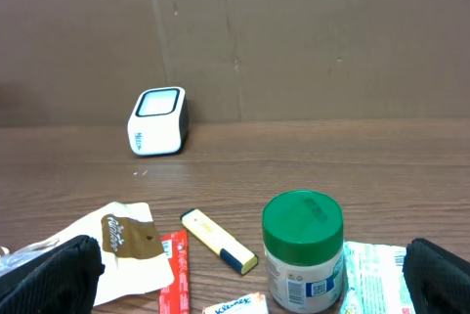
**Question:** Should the TCP slide left or right to align with the jar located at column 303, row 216?
A: left
B: right
**Answer:** B

**Question:** Estimate the straight-line distance from the gripper tips to the brown-and-cream snack packet located at column 121, row 226.
A: 2.8 inches
B: 12.0 inches
C: 7.4 inches
D: 4.5 inches
**Answer:** B

